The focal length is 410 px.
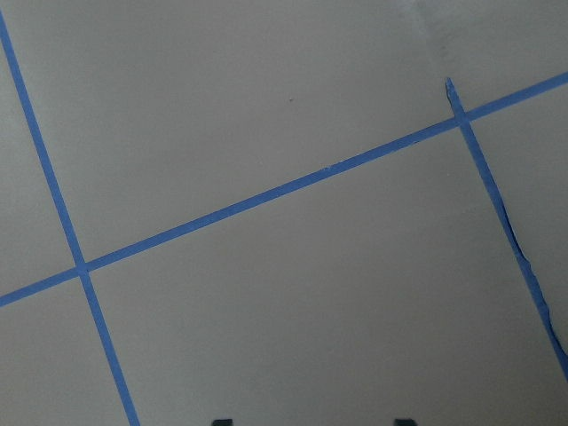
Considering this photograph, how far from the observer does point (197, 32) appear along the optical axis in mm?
421

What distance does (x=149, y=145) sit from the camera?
1.381 feet

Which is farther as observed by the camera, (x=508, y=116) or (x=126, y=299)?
(x=126, y=299)

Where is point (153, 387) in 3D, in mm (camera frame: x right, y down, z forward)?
(-129, 171, 409)

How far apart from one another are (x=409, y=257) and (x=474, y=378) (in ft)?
0.410

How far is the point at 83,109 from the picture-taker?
1.409 feet

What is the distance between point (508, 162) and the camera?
387 mm

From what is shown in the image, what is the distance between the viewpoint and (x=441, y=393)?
0.383 metres

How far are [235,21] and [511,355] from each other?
0.417m

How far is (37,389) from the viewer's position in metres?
0.420

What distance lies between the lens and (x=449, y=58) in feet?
1.300

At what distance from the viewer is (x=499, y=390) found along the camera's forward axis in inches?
14.90

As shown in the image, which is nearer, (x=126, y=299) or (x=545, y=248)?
(x=545, y=248)

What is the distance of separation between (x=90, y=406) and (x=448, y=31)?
51.2 centimetres

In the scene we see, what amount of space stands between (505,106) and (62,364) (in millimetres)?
504

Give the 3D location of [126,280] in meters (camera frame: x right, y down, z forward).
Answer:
(-0.159, 0.066, 0.417)

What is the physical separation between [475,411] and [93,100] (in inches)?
18.99

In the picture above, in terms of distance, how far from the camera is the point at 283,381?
1.305 ft

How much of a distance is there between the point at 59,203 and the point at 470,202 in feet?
1.346

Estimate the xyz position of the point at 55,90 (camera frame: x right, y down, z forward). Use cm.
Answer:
(-24.1, -13.2, 43.3)
